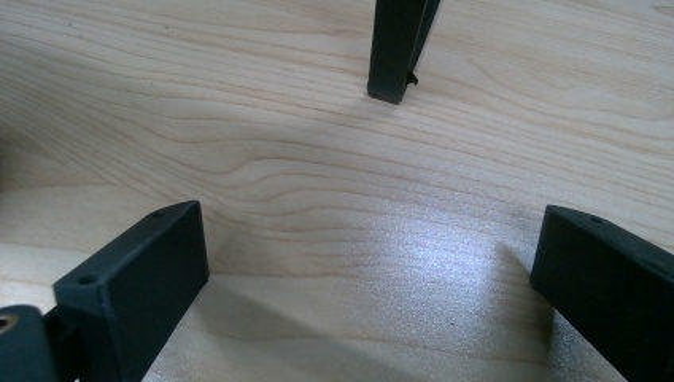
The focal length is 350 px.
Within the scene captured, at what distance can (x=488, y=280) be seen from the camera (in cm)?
6.4

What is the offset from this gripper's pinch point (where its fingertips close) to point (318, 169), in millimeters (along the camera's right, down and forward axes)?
(-13, -11, -38)

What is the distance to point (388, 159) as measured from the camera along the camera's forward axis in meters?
0.08

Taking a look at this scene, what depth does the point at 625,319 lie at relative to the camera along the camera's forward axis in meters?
0.04

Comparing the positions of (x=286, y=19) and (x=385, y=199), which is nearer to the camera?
(x=385, y=199)

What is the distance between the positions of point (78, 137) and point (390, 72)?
71mm

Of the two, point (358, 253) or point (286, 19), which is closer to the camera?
point (358, 253)

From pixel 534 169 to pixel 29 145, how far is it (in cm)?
11.2

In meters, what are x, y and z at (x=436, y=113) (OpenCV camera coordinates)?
(0.024, -0.018, 0.082)

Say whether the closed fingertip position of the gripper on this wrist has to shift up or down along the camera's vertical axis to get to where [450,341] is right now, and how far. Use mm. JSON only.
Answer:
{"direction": "down", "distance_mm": 20}

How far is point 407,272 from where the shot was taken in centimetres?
6.5

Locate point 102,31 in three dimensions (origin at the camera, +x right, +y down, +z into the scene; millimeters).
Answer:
(-64, -44, 94)

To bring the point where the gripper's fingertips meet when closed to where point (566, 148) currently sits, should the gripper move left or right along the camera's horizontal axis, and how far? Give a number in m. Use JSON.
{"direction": "right", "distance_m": 0.043}

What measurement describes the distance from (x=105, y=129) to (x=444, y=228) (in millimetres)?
78

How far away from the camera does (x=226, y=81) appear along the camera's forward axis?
0.09 meters

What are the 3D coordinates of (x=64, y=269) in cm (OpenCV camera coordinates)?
(-5.1, 1.5, 6.4)

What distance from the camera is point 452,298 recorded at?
63mm

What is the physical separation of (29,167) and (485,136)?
101 millimetres

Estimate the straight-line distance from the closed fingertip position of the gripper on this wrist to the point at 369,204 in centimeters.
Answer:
4.2

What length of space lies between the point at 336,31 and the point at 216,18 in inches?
1.33

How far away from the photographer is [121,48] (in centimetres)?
9.1

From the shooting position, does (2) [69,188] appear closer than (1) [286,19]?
Yes

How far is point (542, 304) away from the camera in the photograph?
2.46 inches

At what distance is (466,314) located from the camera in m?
0.06

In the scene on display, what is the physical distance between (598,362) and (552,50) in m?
0.08
